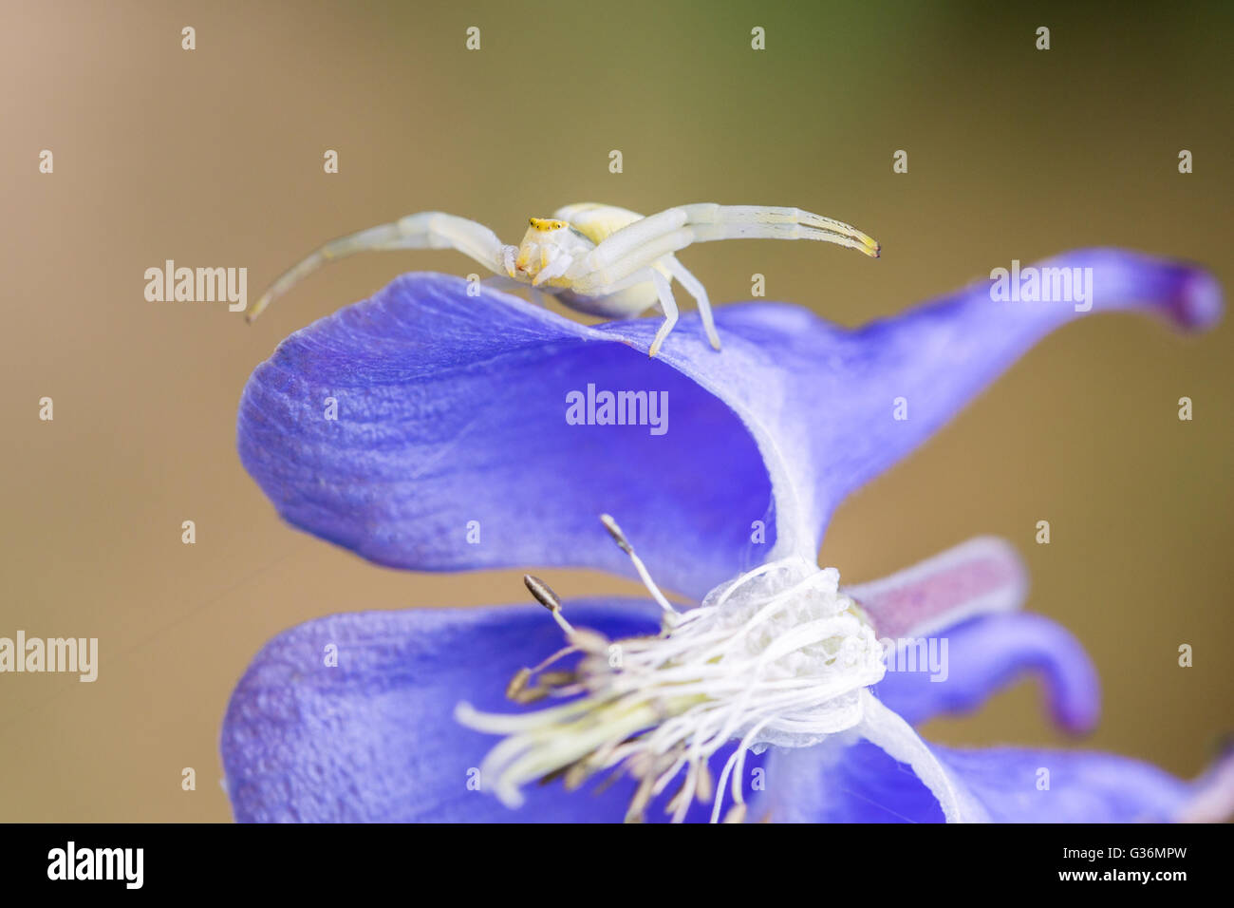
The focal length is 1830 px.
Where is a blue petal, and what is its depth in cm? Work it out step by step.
Location: (675, 487)
Opposite edges: (246, 464), (1216, 316)
Apparent size = √((1216 − 246)² + (464 − 316)²) = 981 px
Real size ≈ 3.6 cm
Depth = focal length × real size / apparent size = 1830 × 3.6 / 981 = 6.7 cm
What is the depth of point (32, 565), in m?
0.089
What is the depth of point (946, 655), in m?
0.070
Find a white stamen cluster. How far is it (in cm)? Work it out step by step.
Location: (690, 689)
Opposite edges: (482, 763), (871, 629)
Apparent size = √((871 − 482)² + (763 − 629)²) = 411 px
Real size ≈ 1.4 cm
Depth = focal length × real size / apparent size = 1830 × 1.4 / 411 = 6.2 cm
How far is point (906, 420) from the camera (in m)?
0.070
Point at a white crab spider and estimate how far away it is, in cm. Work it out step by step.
Location: (593, 252)
Opposite edges: (258, 302), (875, 242)
Apparent size = √((875 − 258)² + (302 − 242)²) = 620 px
Real size ≈ 2.2 cm
Depth = focal length × real size / apparent size = 1830 × 2.2 / 620 = 6.5 cm
